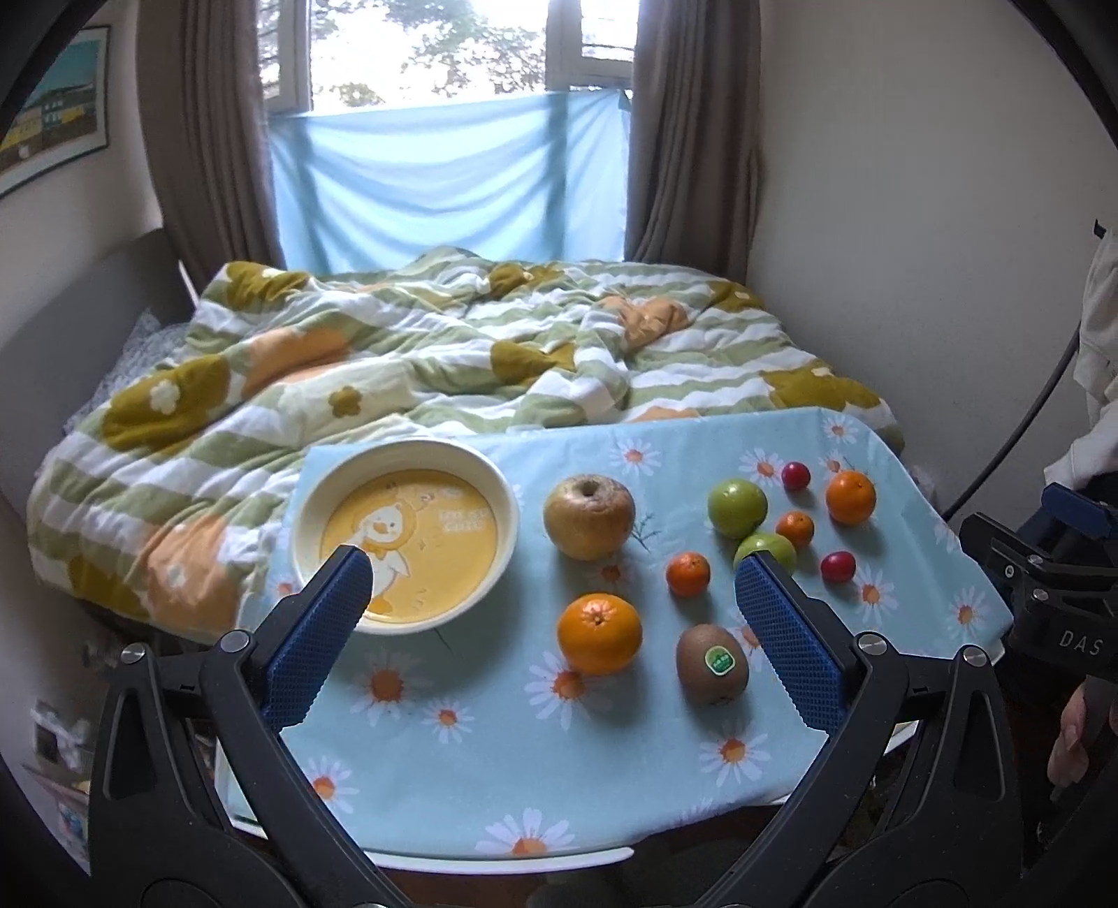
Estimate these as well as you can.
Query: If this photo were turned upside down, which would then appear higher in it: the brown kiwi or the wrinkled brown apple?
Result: The brown kiwi
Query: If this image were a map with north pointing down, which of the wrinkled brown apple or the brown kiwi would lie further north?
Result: The brown kiwi
